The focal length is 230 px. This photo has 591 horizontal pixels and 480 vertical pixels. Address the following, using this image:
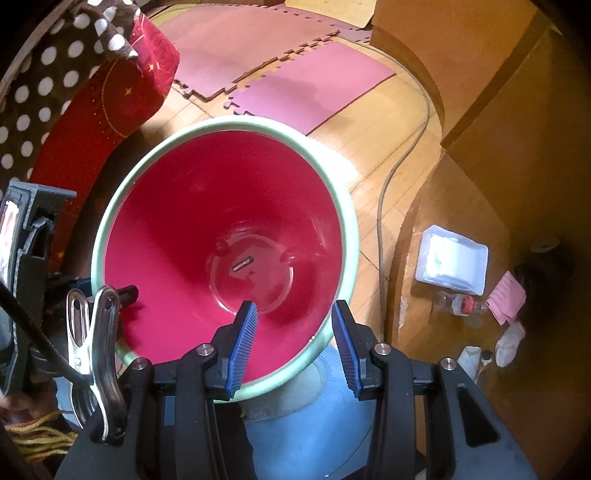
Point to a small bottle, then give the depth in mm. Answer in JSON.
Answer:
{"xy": [461, 304], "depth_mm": 248}

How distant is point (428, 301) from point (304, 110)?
46.4 centimetres

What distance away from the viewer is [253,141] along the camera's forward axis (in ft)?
0.618

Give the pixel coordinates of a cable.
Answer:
[388,178]

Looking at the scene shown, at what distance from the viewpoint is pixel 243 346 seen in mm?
85

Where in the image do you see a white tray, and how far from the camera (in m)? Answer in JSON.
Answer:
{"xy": [450, 262], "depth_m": 0.252}

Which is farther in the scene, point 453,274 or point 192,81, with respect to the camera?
point 192,81

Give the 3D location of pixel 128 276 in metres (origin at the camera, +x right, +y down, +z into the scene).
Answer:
(-0.176, 0.032, 0.187)

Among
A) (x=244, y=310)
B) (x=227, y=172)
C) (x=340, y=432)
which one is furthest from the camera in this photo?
(x=340, y=432)

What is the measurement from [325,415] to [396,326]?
0.246 meters

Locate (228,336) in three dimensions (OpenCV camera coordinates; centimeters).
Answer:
(-2.8, 3.7, 8.3)

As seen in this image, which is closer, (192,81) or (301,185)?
(301,185)

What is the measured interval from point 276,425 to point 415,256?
1.344 ft

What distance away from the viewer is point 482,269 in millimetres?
250

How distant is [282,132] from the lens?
6.66 inches

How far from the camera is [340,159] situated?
1.440 ft

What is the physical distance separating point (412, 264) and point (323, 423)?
0.349 meters

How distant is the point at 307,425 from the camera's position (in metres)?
0.345

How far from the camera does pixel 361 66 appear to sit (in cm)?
48.4

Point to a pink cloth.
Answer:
(508,297)

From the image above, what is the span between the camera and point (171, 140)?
174 millimetres
